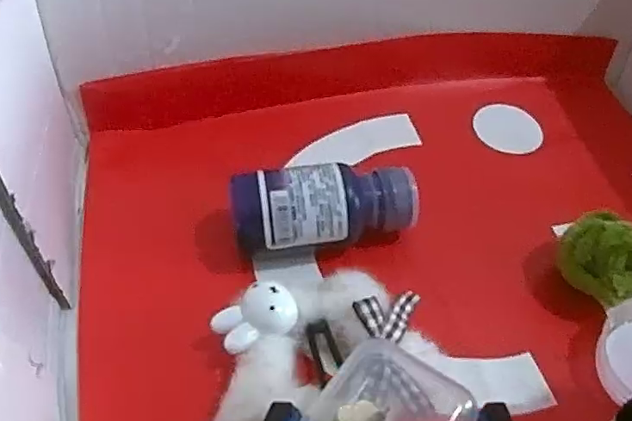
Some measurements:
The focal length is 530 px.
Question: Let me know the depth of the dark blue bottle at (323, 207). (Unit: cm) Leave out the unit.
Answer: 15.3

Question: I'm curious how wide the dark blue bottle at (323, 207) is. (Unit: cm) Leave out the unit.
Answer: 2.6

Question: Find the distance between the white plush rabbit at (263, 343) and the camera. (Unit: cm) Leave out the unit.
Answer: 13.6

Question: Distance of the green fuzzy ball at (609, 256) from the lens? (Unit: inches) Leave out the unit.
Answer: 6.1

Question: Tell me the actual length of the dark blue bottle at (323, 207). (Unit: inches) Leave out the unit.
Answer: 2.3

